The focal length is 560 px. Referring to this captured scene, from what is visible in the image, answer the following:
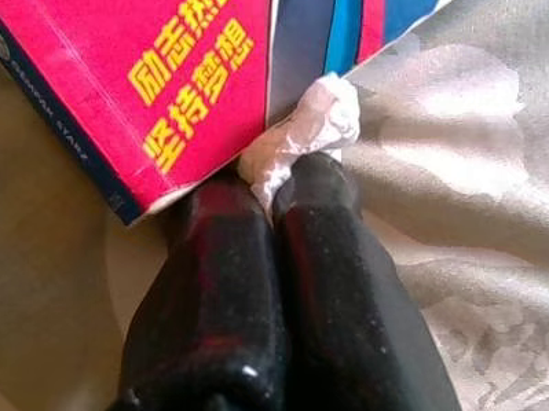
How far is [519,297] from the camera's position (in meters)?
0.110

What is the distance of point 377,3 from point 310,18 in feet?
0.045

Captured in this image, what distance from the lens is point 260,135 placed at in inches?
3.43

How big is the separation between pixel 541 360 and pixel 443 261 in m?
0.031

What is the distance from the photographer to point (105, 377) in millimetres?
100

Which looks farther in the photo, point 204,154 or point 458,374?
point 458,374

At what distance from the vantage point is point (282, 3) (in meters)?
0.086

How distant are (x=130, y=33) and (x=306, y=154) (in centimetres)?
3.5

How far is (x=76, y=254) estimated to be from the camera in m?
0.090

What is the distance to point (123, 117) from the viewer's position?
0.071m

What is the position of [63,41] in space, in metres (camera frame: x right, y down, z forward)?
(-0.026, -0.020, 0.067)

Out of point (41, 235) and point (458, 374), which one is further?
point (458, 374)

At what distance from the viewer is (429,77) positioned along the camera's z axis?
0.109m

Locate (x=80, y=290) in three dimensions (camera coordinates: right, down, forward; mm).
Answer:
(-34, 15, 93)

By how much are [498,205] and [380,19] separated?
43 mm

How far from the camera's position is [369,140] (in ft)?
0.337

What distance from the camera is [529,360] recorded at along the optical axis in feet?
0.369

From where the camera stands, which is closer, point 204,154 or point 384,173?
point 204,154

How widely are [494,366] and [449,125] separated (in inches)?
1.92

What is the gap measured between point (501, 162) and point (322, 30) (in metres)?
0.047

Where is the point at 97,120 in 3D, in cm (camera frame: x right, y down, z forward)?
(-2.3, -1.1, 6.9)
